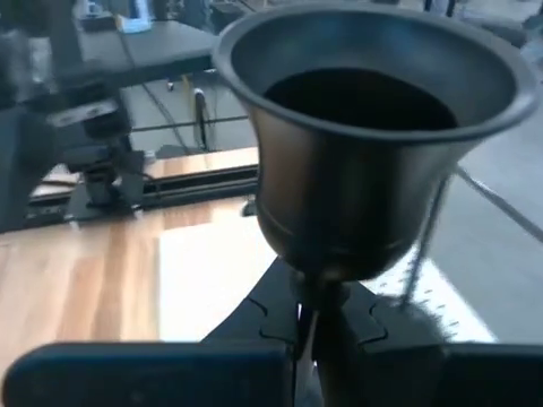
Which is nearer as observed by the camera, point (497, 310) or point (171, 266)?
point (171, 266)

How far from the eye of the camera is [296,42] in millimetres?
76

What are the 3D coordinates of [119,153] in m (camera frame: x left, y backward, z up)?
(0.246, -0.592, 0.081)

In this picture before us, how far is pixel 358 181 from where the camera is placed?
0.054 m

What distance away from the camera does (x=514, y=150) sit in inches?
90.17

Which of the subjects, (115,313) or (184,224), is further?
(184,224)

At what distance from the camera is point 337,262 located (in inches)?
2.59

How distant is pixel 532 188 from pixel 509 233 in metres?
0.462

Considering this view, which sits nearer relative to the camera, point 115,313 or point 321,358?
point 321,358

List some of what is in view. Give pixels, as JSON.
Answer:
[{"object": "cup", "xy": [375, 124]}]

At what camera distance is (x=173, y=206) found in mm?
650

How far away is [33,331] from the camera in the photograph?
447 mm

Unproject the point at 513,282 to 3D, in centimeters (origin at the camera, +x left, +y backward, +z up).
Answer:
(-96.8, -146.7, -31.5)

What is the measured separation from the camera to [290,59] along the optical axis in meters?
0.077

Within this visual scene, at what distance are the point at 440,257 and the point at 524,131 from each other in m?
1.512

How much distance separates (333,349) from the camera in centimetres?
7.2

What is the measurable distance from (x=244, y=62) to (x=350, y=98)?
26 mm

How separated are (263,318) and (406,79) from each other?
0.057m
